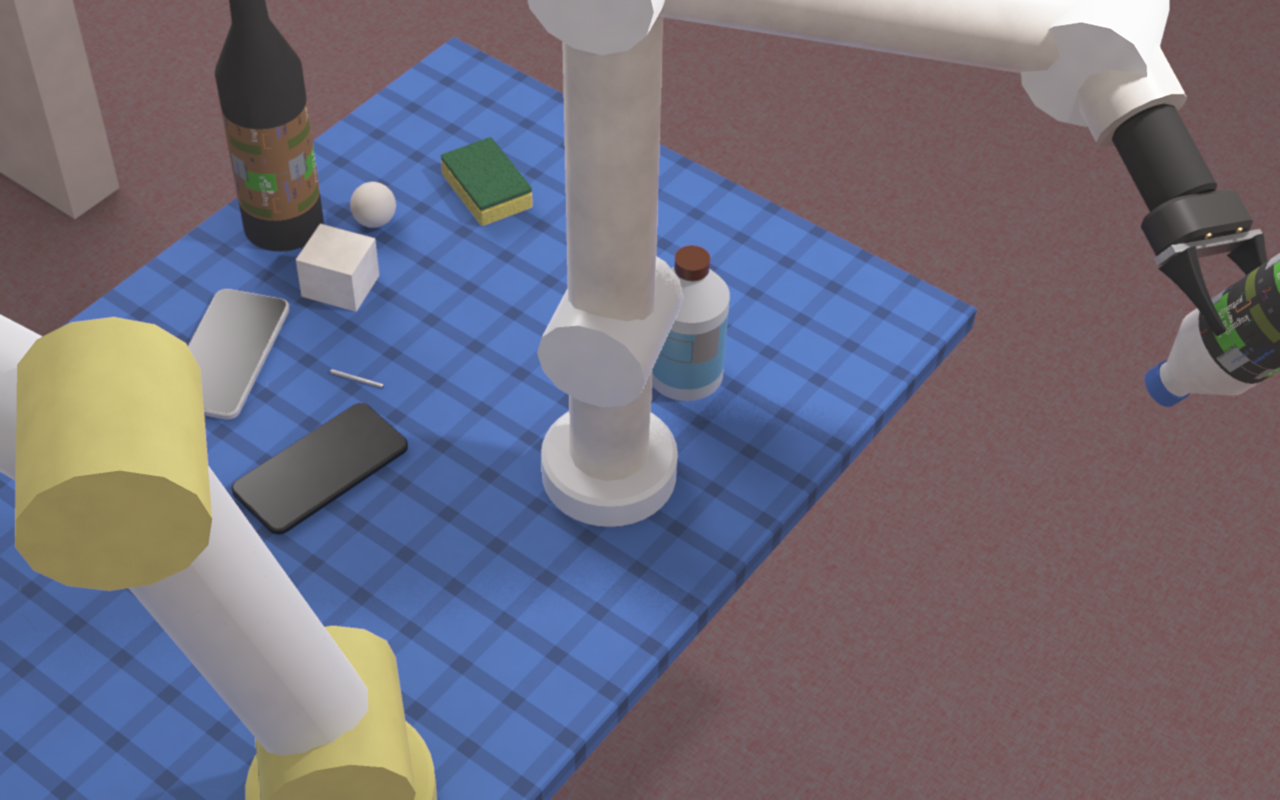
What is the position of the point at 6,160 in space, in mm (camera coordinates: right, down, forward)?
(-979, -370, 2903)

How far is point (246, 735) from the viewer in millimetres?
1423

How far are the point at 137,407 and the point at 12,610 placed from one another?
21.82 inches

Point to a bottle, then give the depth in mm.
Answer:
(1228, 350), 1226 mm

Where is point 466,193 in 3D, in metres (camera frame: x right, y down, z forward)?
(-0.166, -0.197, 1.796)

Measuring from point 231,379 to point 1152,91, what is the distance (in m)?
0.825

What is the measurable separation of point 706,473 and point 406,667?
311 millimetres

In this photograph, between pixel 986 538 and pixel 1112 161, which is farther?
pixel 1112 161

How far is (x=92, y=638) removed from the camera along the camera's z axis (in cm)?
147.7

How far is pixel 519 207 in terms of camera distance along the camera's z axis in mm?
1801

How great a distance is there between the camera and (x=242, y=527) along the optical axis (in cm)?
111.8

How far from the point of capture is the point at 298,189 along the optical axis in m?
1.719

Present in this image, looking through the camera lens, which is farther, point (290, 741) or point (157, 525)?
point (290, 741)

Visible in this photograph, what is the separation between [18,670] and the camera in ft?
4.778

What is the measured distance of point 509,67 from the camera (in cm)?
195.2

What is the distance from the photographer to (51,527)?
3.286 feet

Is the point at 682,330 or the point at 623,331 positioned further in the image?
the point at 682,330

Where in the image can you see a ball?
(373,204)

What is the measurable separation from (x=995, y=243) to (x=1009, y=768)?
0.924 m
